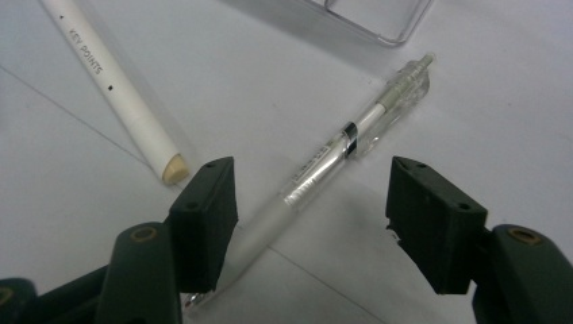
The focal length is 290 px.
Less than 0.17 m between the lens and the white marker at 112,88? yes
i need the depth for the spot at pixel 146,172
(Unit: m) Its depth is about 0.127 m.
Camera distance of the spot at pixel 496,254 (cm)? Approximately 6.1 cm.
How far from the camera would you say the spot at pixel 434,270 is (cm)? It's 7.4 cm away.
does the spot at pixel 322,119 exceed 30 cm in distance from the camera no
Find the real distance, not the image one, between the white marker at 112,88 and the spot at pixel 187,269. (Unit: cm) Straight line: 9.3 cm.
